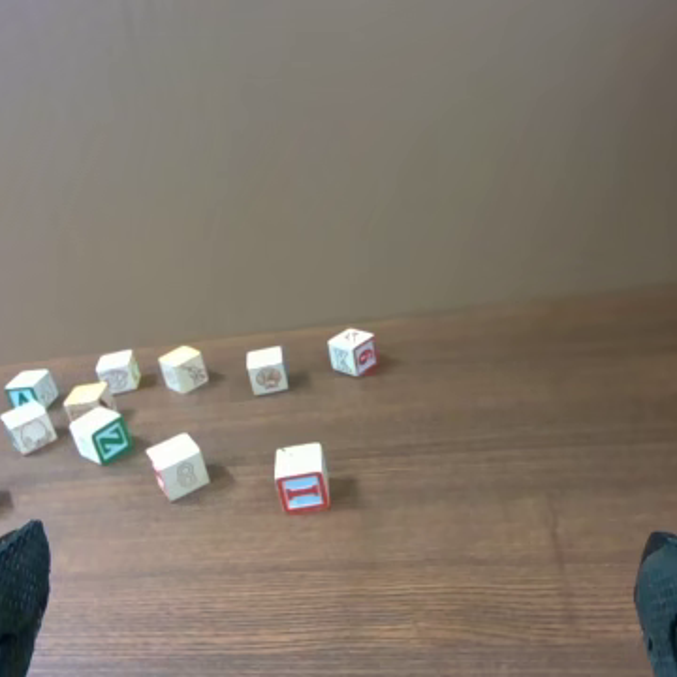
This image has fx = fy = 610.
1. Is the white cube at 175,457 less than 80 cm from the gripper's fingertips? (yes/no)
Yes
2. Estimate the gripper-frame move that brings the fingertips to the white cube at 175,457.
Left: 11.5 cm, down: 17.3 cm and forward: 26.7 cm
